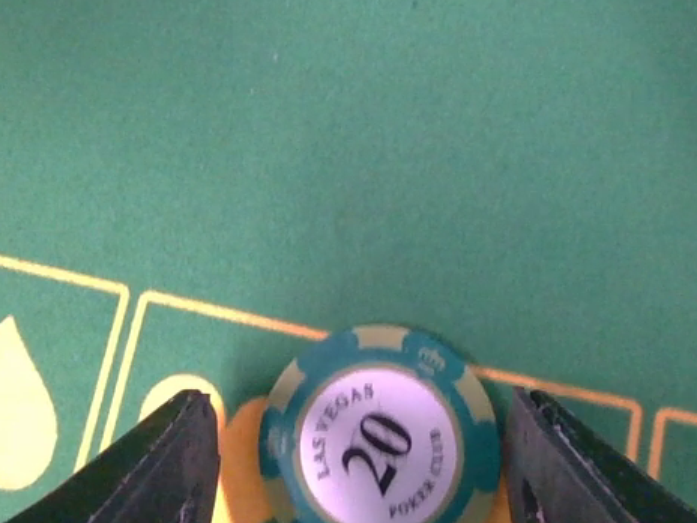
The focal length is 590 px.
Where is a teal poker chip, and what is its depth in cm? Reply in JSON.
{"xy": [380, 436], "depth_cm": 9.5}
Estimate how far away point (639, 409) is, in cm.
9.6
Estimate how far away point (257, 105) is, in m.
0.111
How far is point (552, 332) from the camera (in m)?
0.099
